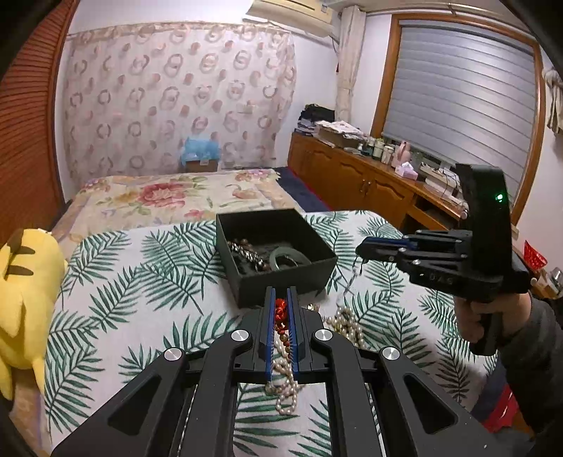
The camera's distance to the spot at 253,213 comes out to 0.32m.
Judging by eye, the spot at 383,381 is 0.05m from the camera.
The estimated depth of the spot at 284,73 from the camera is 1.71m.
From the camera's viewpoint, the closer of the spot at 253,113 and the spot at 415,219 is the spot at 415,219.
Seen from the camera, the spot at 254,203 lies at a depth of 1.10m.
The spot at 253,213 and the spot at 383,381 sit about 0.29m from each other.
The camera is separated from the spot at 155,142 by 1.59m.
